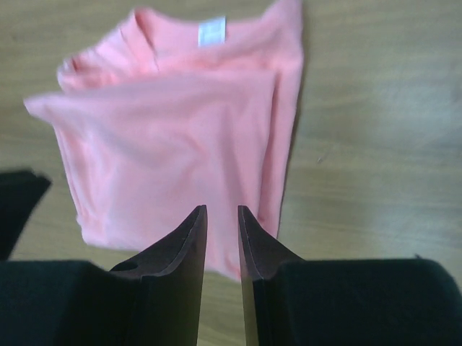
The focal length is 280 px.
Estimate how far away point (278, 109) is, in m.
0.244
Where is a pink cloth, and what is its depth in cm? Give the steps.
Pixel: (169, 125)
Edge pixels: (138, 249), (173, 19)
Apparent size = √((173 - 138)² + (249 - 19)²) = 233 px
Physical size ≈ 25.2 cm
Depth = focal length × physical size / apparent size = 280 × 25.2 / 233 = 30.3 cm
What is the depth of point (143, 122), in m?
0.300
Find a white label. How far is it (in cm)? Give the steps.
Pixel: (212, 30)
Edge pixels: (211, 19), (211, 44)
Apparent size = 44 - 19 = 25 px
Physical size ≈ 2.1 cm
Depth = focal length × physical size / apparent size = 280 × 2.1 / 25 = 23.5 cm
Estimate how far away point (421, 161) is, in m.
0.212
